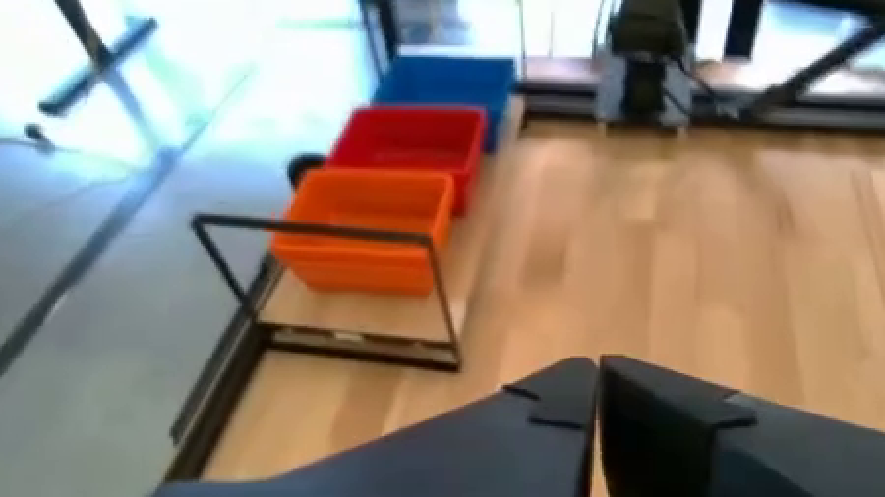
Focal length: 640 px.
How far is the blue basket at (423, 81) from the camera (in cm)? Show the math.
True size ≈ 16.4 cm
Edges: (386, 74), (506, 107)
Apparent size = √((506 - 386)² + (107 - 74)²) = 124 px
Distance from the camera = focal length × true size / apparent size = 640 × 16.4 / 124 = 84.6 cm
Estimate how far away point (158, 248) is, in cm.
189.7
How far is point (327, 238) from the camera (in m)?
0.589
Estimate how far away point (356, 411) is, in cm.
59.9
